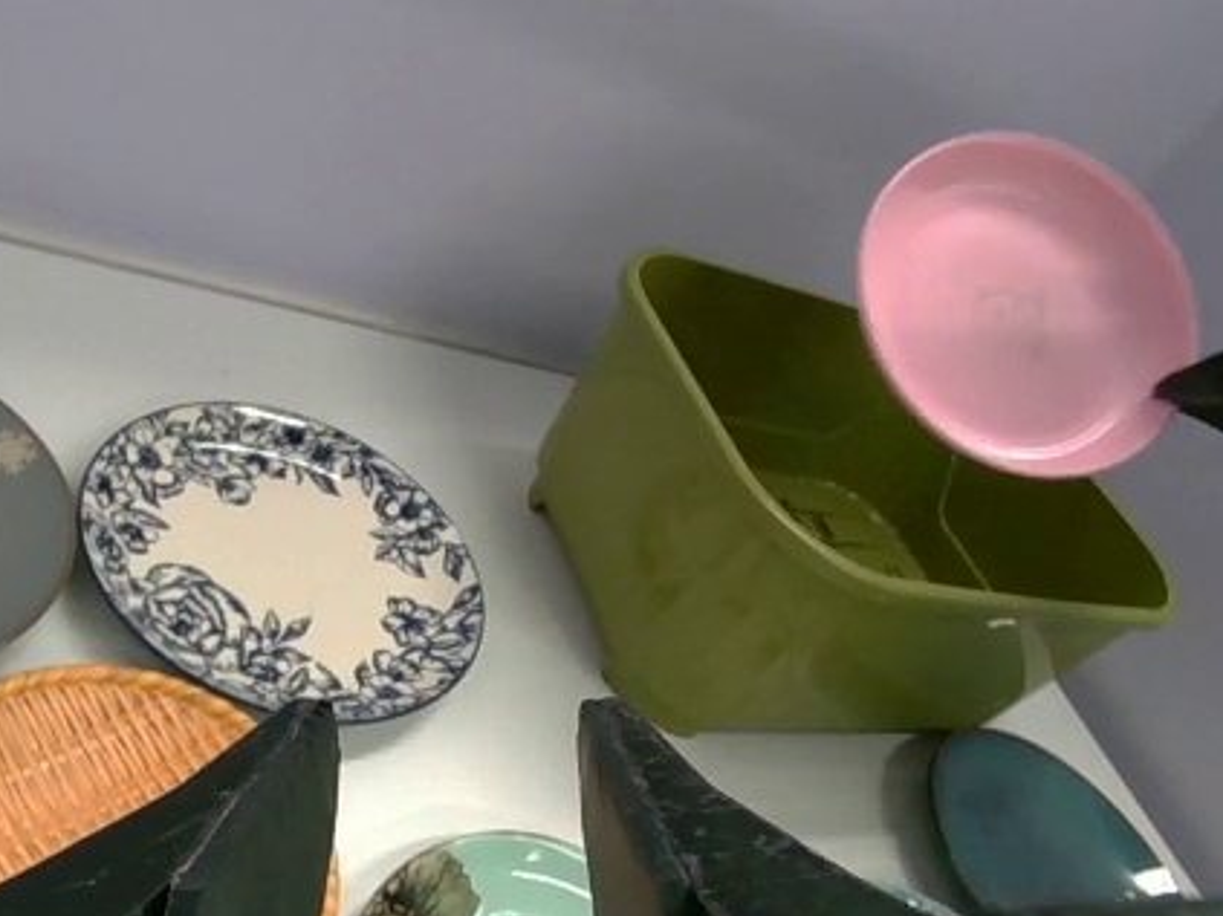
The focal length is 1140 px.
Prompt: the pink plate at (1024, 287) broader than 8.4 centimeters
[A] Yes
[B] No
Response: [A] Yes

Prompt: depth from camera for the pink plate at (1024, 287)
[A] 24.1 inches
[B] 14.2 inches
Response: [A] 24.1 inches

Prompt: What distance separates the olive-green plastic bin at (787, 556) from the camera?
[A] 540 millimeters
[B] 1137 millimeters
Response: [A] 540 millimeters

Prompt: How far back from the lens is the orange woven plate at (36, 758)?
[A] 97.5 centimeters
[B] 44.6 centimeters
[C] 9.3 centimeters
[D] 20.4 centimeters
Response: [B] 44.6 centimeters

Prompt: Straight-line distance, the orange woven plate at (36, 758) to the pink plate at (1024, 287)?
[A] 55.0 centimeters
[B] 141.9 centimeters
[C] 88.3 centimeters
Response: [A] 55.0 centimeters

